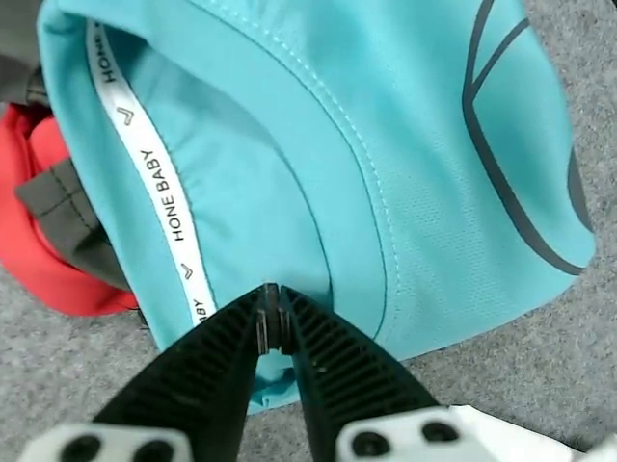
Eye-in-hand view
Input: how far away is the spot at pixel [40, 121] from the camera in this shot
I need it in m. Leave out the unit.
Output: 0.173
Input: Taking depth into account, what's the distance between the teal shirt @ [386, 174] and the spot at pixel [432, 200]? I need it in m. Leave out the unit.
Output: 0.018
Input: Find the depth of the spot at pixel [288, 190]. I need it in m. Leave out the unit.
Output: 0.148
